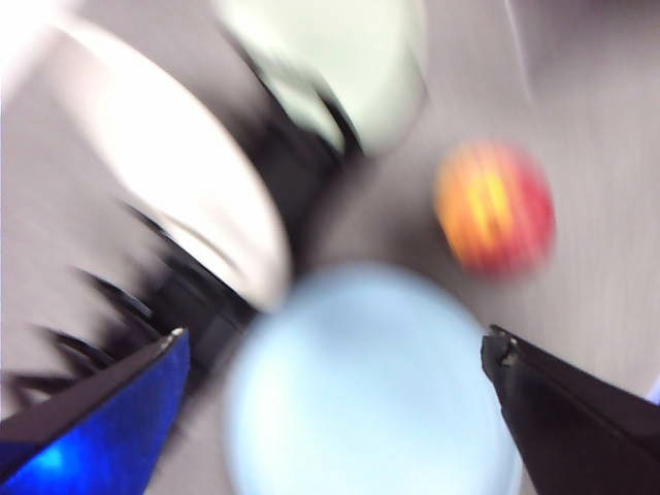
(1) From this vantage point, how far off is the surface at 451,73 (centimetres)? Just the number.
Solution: 39.7
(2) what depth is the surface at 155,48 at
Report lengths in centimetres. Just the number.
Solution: 55.0
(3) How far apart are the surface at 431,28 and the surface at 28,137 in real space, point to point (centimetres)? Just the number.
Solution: 51.0
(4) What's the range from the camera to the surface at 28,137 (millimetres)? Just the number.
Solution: 595
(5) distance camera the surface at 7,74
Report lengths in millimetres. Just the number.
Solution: 651
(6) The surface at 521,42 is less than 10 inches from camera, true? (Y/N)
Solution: N.
